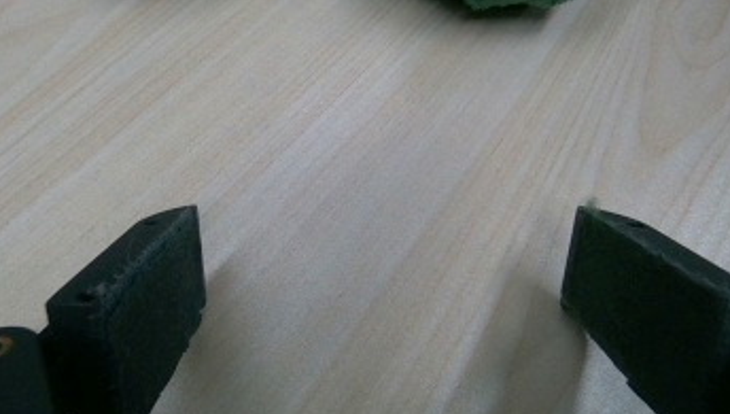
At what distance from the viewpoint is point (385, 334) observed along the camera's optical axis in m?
0.100

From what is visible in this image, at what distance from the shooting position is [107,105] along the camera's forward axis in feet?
0.413

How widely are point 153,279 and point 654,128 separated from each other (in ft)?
0.430

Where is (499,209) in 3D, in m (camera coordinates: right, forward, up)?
(0.033, 0.116, -0.001)

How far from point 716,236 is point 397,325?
8.1 cm

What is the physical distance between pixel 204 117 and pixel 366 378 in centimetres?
8.0

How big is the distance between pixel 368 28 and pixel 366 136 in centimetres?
4.1

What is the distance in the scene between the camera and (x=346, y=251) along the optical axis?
0.109 meters

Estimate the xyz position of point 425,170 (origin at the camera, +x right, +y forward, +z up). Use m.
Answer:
(0.015, 0.120, 0.009)

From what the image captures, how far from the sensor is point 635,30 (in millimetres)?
147

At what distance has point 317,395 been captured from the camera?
0.309 feet

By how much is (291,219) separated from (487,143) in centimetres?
5.6

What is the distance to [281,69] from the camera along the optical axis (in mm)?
134

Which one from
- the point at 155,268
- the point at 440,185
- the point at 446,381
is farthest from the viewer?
the point at 440,185

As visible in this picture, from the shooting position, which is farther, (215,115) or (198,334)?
(215,115)

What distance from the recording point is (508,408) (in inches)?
3.73

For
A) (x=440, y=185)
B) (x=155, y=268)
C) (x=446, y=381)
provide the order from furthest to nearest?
(x=440, y=185) → (x=446, y=381) → (x=155, y=268)

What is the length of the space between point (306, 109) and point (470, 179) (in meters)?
0.048

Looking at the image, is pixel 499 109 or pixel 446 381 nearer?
pixel 446 381

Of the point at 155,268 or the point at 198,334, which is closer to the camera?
the point at 155,268

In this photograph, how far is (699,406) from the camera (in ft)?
0.201

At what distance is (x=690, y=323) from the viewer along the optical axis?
6.2 cm

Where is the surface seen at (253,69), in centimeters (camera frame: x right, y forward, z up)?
(-3.3, 13.4, 4.1)
